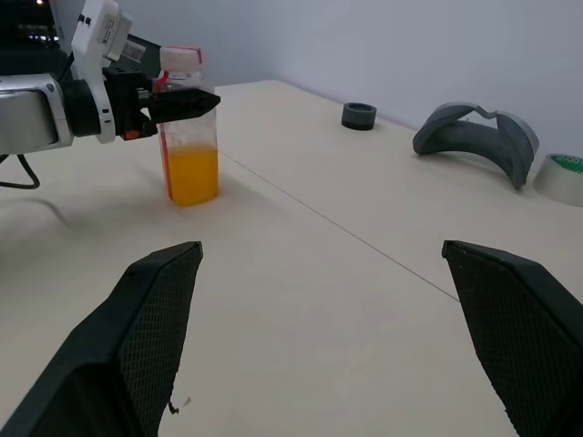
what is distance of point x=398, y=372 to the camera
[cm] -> Approximately 25.0 centimeters.
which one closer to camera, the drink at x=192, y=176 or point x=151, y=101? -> Looks like point x=151, y=101.
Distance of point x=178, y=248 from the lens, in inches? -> The depth is 3.7 inches.
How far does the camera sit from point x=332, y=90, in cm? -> Close to 83.4 centimeters.
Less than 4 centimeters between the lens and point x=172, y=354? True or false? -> False.
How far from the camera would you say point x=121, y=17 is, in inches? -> About 11.6 inches from the camera.
